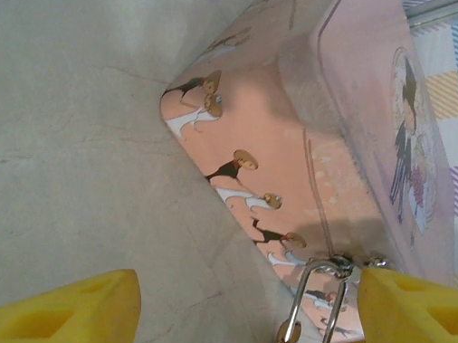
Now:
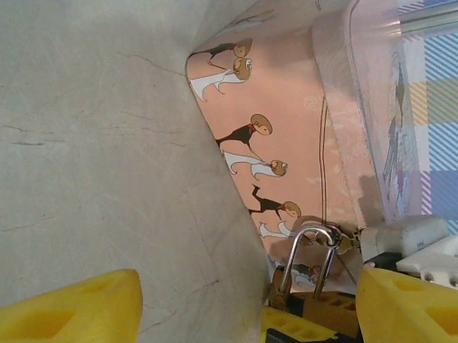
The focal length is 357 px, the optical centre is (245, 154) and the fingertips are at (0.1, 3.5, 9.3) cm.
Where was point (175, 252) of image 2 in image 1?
[166, 264]
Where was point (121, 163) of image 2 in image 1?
[99, 176]
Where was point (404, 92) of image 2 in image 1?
[416, 89]
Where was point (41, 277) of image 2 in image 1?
[10, 296]
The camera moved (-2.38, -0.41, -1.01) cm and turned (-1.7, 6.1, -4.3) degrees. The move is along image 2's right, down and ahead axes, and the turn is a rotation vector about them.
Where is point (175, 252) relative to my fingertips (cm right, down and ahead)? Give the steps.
In image 1: (166, 264)
Lens distortion: small
With the camera's turn undone = (166, 264) rotated by (1.7, -6.1, 4.3) degrees = (118, 248)
Disparity in x = 118 − 175 = -57 px
Pixels from centre = 118 − 245 = -127 px
Depth = (focal length × move right − pixels from centre × move ahead) ÷ disparity = (357 × (-2.38) − (-127) × (-1.01)) ÷ (-57) = (-849.66 − 128.27) ÷ (-57) = -977.93 ÷ (-57) = 17.2 cm
Right of the camera = (x − centre x) × depth ÷ focal length = (175 − 245) × 17.2 ÷ 357 = -3.4 cm
Down from the camera = (y − centre y) × depth ÷ focal length = (252 − 154) × 17.2 ÷ 357 = 4.7 cm
Offset = (right, down, depth) − fingertips = (-3.4, 4.7, 17.2) − (0.1, 3.5, 9.3) = (-3.5, 1.2, 7.9) cm
Between the fingers? no
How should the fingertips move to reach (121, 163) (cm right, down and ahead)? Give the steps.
In image 1: (99, 176)
Lens distortion: small
With the camera's turn undone = (99, 176) rotated by (1.7, -6.1, 4.3) degrees = (52, 153)
Disparity in x = 52 − 121 = -69 px
Pixels from centre = 52 − 245 = -193 px
Depth = (focal length × move right − pixels from centre × move ahead) ÷ disparity = (357 × (-2.38) − (-193) × (-1.01)) ÷ (-69) = (-849.66 − 194.93) ÷ (-69) = -1044.59 ÷ (-69) = 15.1 cm
Right of the camera = (x − centre x) × depth ÷ focal length = (121 − 245) × 15.1 ÷ 357 = -5.2 cm
Down from the camera = (y − centre y) × depth ÷ focal length = (163 − 154) × 15.1 ÷ 357 = 0.4 cm
Offset = (right, down, depth) − fingertips = (-5.2, 0.4, 15.1) − (0.1, 3.5, 9.3) = (-5.3, -3.1, 5.8) cm
Between the fingers? no
